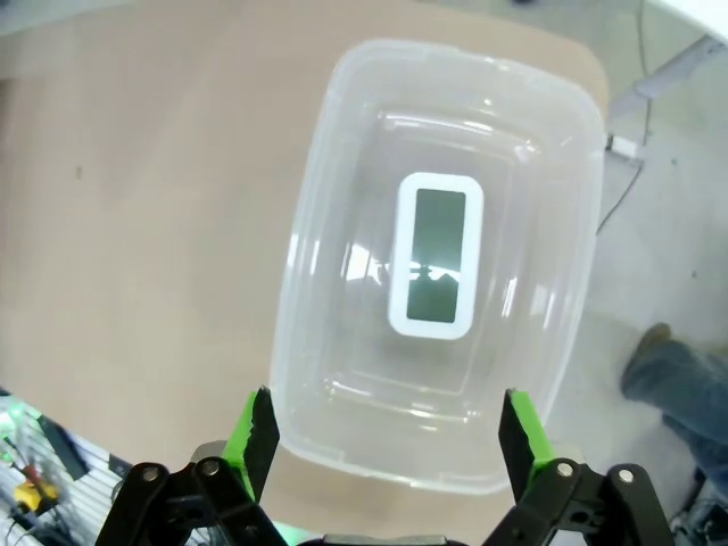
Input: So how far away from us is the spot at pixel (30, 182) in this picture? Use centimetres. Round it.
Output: 43
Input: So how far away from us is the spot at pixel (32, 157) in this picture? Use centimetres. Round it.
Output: 43
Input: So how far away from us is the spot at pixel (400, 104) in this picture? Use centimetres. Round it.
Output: 33
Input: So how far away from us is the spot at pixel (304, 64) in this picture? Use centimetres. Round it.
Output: 35
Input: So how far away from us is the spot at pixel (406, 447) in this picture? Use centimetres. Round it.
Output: 34
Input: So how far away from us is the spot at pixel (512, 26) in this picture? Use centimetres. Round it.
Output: 30
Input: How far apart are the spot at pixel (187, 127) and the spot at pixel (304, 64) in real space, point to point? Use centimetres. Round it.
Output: 13
